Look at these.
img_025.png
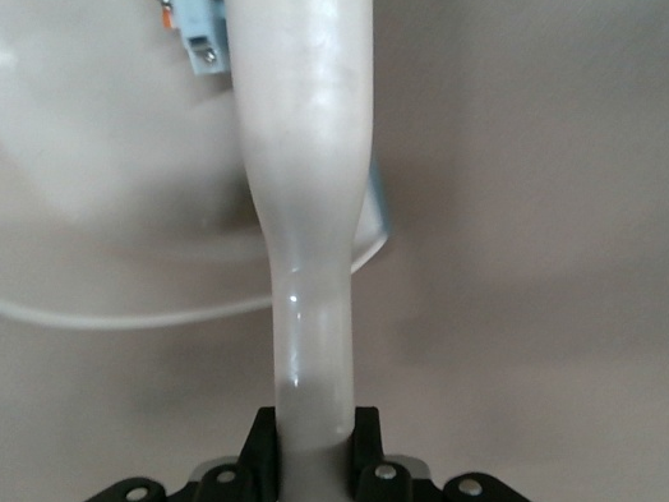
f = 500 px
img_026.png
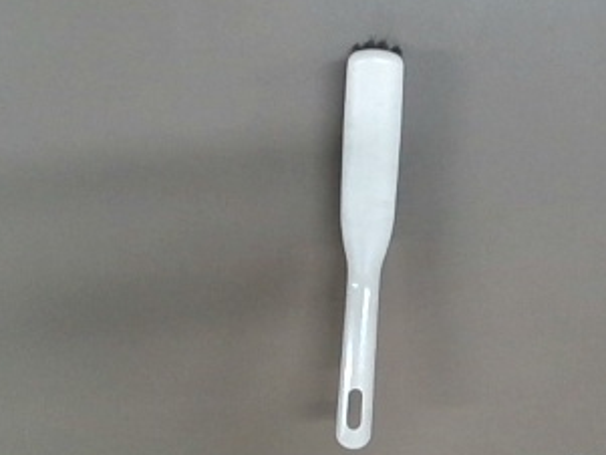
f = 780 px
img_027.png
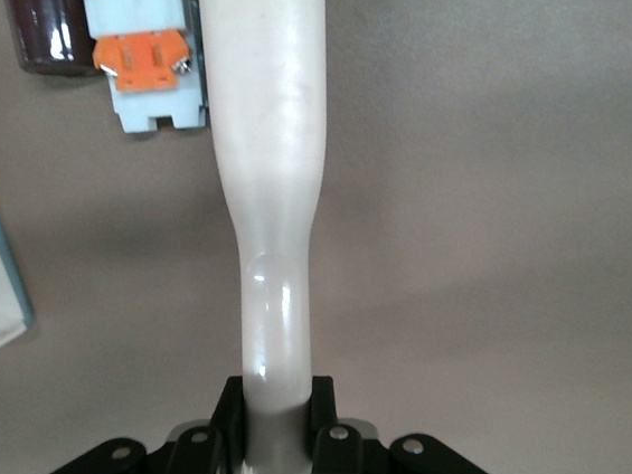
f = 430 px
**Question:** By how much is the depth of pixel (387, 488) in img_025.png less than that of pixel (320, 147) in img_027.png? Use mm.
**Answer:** 42

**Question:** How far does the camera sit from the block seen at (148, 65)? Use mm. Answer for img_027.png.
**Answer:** 150

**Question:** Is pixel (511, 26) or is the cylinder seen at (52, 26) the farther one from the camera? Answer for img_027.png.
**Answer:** pixel (511, 26)

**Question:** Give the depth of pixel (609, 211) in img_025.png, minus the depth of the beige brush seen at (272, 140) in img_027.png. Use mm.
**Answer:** 37

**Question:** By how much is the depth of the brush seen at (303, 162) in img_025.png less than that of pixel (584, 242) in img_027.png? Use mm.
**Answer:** 53

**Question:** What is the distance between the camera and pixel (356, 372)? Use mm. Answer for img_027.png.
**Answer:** 221

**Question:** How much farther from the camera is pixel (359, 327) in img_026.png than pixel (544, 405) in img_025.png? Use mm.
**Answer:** 347

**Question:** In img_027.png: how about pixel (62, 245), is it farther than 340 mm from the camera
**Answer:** No

